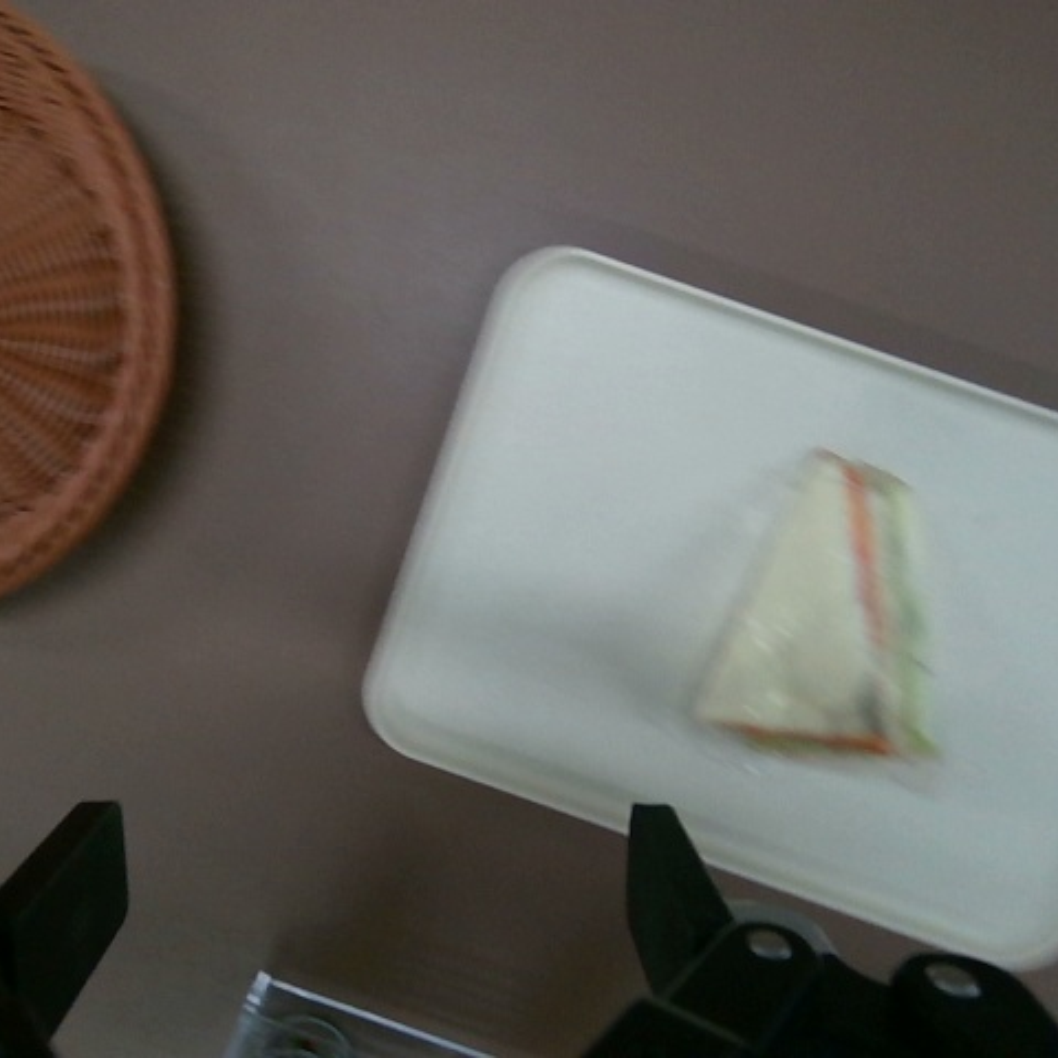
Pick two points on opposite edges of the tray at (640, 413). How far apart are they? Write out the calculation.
True size: about 26.4 cm
Opposite edges: (712, 862), (886, 358)
Apparent size = sqrt((886 - 712)^2 + (862 - 358)^2) = 533 px
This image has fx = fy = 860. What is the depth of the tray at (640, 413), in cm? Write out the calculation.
Distance from the camera = focal length * true size / apparent size = 860 * 26.4 / 533 = 42.6 cm
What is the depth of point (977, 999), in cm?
9.1
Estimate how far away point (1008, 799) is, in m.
0.421
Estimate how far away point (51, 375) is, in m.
0.423
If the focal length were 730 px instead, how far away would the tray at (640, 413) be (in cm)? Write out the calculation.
Distance from the camera = focal length * true size / apparent size = 730 * 26.4 / 533 = 36.2 cm
